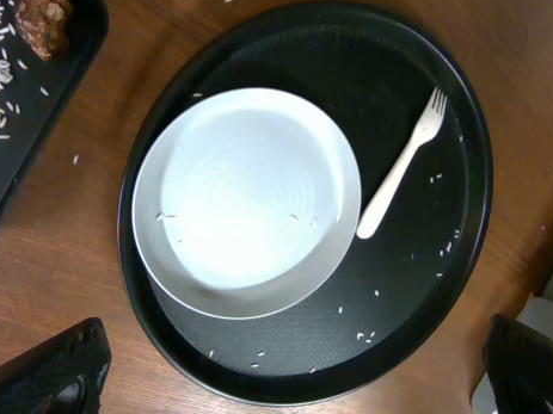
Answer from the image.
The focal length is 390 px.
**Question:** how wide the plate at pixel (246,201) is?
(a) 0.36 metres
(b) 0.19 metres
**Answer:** b

